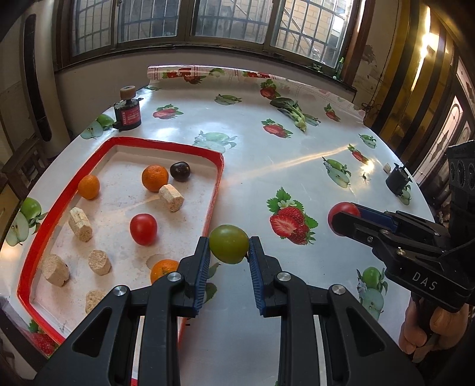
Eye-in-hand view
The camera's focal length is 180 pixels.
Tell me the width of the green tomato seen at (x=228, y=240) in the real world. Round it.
~0.03 m.
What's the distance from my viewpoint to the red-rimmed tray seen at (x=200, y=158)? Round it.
~0.27 m.
